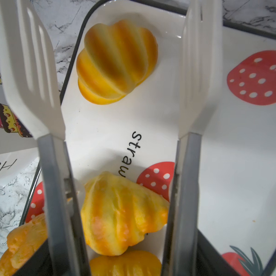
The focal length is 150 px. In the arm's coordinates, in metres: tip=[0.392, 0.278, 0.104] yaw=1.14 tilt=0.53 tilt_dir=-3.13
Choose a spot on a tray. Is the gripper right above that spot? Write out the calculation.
Tray: at (248, 154)
Spot straight below the gripper: (152, 182)
Offset right in the picture: about 0.095 m
Offset up in the picture: about 0.033 m
Picture right, in the arm's axes = (cos(yaw), sin(yaw)) = (cos(1.14), sin(1.14)) = (0.418, 0.909)
Picture up, in the arm's axes = (-sin(yaw), cos(yaw)) = (-0.909, 0.418)
Move = offset right * picture right + offset up * picture up = 0.095 * (0.418, 0.909) + 0.033 * (-0.909, 0.418) = (0.010, 0.100) m
Goal = tip + move = (0.392, 0.278) + (0.010, 0.100) = (0.402, 0.378) m
Length of the move = sqrt(0.010^2 + 0.100^2) = 0.100 m
Lined up (within 0.02 m)? 0.100 >= 0.02, so no
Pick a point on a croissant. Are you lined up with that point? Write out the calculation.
Croissant: at (119, 210)
Spot straight below the gripper: (152, 182)
Offset right in the picture: about -0.027 m
Offset up in the picture: about -0.016 m
Picture right, in the arm's axes = (cos(yaw), sin(yaw)) = (cos(1.14), sin(1.14)) = (0.418, 0.909)
Picture up, in the arm's axes = (-sin(yaw), cos(yaw)) = (-0.909, 0.418)
Move = offset right * picture right + offset up * picture up = -0.027 * (0.418, 0.909) + (-0.016) * (-0.909, 0.418) = (0.003, -0.031) m
Goal = tip + move = (0.392, 0.278) + (0.003, -0.031) = (0.395, 0.247) m
Length of the move = sqrt(0.003^2 + (-0.031)^2) = 0.031 m
Lined up (within 0.02 m)? 0.031 >= 0.02, so no
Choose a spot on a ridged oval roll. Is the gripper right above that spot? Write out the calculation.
Ridged oval roll: at (117, 62)
Spot straight below the gripper: (152, 182)
Offset right in the picture: about -0.026 m
Offset up in the picture: about 0.111 m
Picture right, in the arm's axes = (cos(yaw), sin(yaw)) = (cos(1.14), sin(1.14)) = (0.418, 0.909)
Picture up, in the arm's axes = (-sin(yaw), cos(yaw)) = (-0.909, 0.418)
Move = offset right * picture right + offset up * picture up = -0.026 * (0.418, 0.909) + 0.111 * (-0.909, 0.418) = (-0.112, 0.023) m
Goal = tip + move = (0.392, 0.278) + (-0.112, 0.023) = (0.280, 0.301) m
Length of the move = sqrt((-0.112)^2 + 0.023^2) = 0.114 m
Lined up (within 0.02 m)? 0.114 >= 0.02, so no
